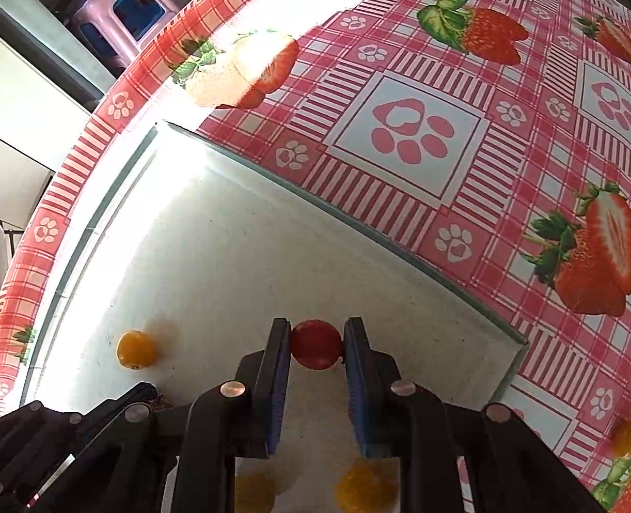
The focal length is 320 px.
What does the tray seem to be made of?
Shiny metal

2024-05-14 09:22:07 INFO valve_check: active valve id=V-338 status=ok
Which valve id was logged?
The logged valve id was V-338.

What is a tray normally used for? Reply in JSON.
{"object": "tray", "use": "holding or carrying items"}

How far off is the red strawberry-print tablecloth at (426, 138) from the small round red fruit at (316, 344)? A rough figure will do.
121 mm

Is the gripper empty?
No, it's holding something.

